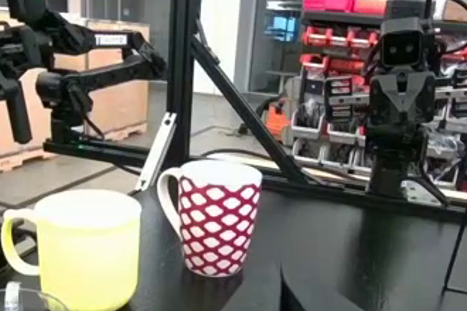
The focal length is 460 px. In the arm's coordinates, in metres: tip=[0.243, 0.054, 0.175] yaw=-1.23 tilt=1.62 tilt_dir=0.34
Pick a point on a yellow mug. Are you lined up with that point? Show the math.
Yellow mug: pixel (85, 221)
Spot straight below the gripper: below the picture
Gap right in the picture ≈ -0.122 m
Gap up in the picture ≈ 0.249 m
Picture right, in the arm's axes = (cos(yaw), sin(yaw)) = (cos(-1.23), sin(-1.23)) = (0.334, -0.942)
Picture up, in the arm's axes = (-sin(yaw), cos(yaw)) = (0.942, 0.334)
Move = gap right × picture right + gap up × picture up = -0.122 × (0.334, -0.942) + 0.249 × (0.942, 0.334) = (0.194, 0.198) m
New position = tip + move = (0.243, 0.054) + (0.194, 0.198) = (0.437, 0.252) m
Distance to move = √(0.194² + 0.198²) = 0.277 m
Lined up (within 0.02 m)? 0.277 ≥ 0.02, so no
